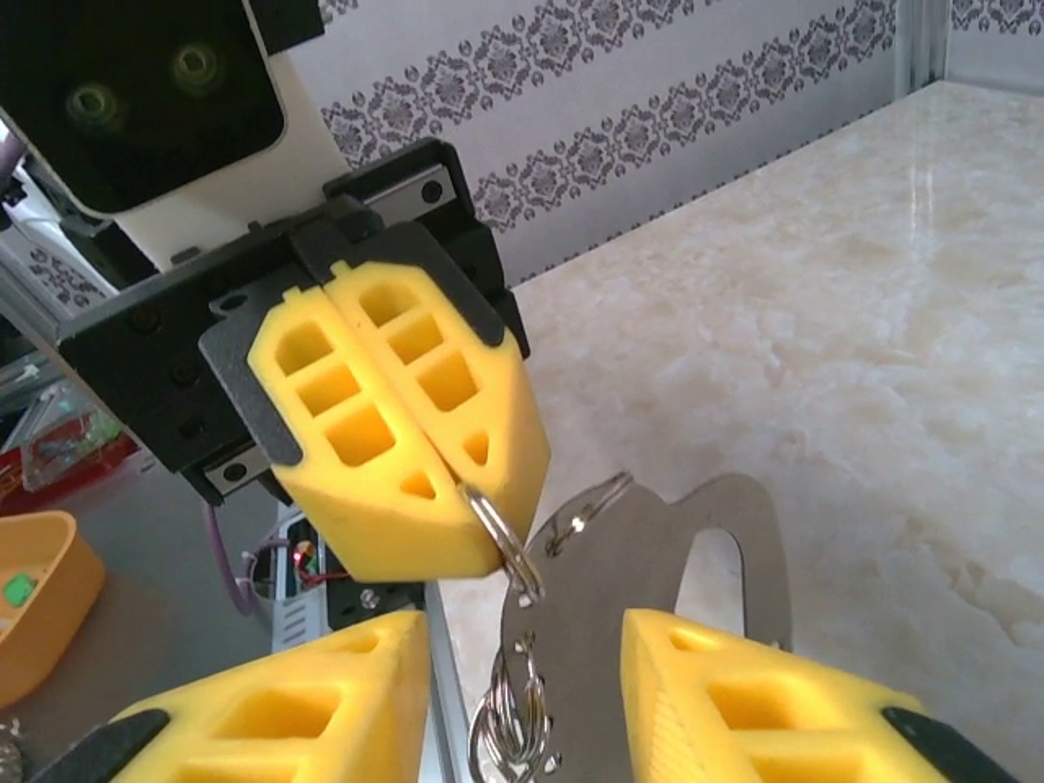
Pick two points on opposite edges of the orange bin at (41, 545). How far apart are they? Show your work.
Actual size ≈ 13.5 cm
Edge pixels: (52, 513), (52, 669)
Size in pixels = 669 - 513 = 156 px
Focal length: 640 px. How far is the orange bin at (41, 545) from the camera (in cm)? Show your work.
Depth = focal length × actual size / size in pixels = 640 × 13.5 / 156 = 55.4 cm
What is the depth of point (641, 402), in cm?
51.0
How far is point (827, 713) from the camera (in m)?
0.063
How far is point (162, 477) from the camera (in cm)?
68.2
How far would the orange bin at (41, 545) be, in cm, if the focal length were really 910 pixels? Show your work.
Depth = focal length × actual size / size in pixels = 910 × 13.5 / 156 = 78.8 cm
